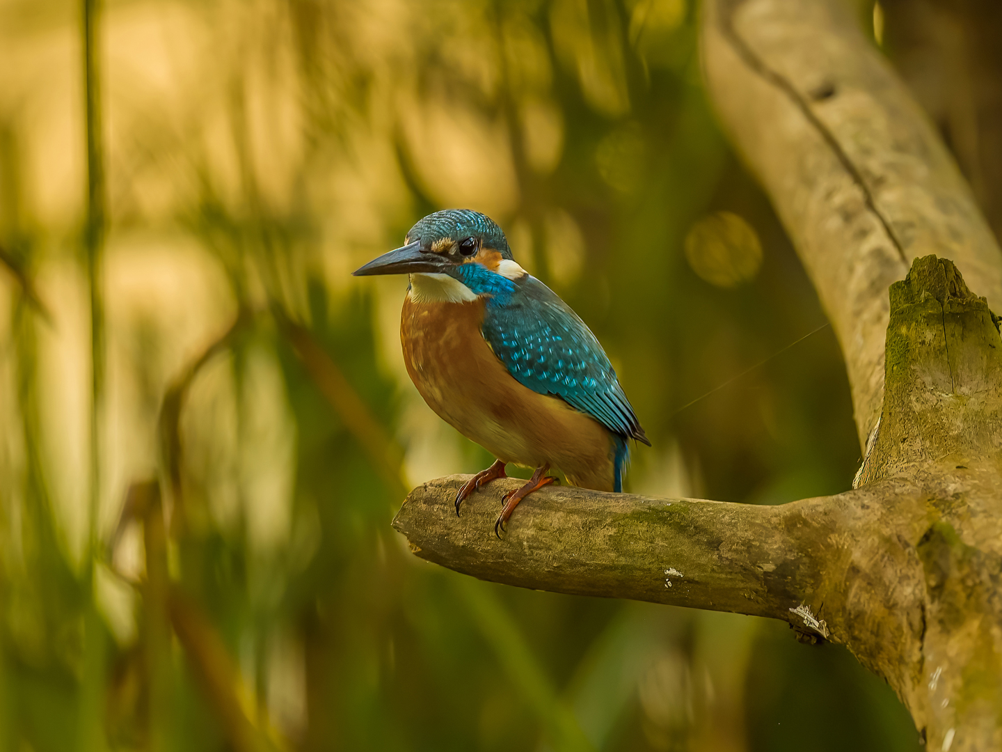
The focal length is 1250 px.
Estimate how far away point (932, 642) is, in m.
0.32
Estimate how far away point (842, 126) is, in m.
0.58
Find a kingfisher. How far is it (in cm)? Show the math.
Pixel: (508, 358)
Edges: (412, 228), (601, 490)
Apparent span = √((601 - 412)² + (490 - 228)²) = 323 px
Actual span ≈ 11.5 cm
Depth = focal length · actual span / apparent span = 1250 · 11.5 / 323 = 44.5 cm
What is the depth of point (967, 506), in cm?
33.8
